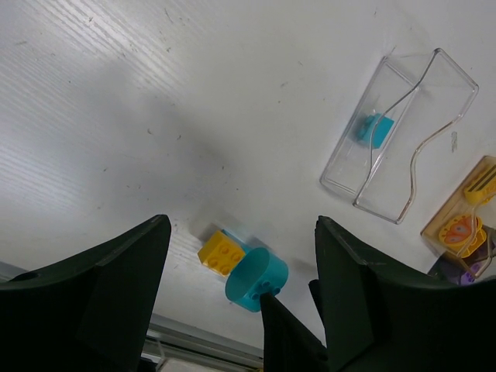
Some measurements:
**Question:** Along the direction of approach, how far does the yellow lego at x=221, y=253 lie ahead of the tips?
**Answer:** I'd say 5.1 cm.

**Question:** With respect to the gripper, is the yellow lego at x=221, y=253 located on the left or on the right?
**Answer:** left

